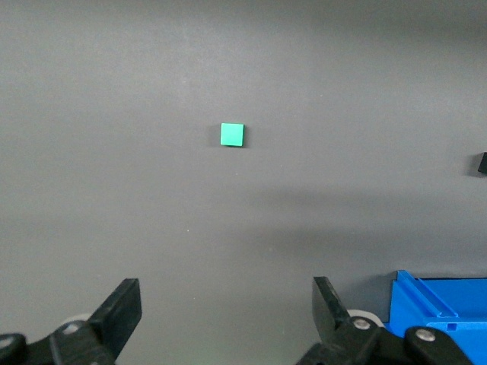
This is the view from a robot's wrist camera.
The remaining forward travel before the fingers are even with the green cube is 33.1 centimeters.
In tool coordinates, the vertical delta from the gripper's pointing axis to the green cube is 12.3 centimeters up.
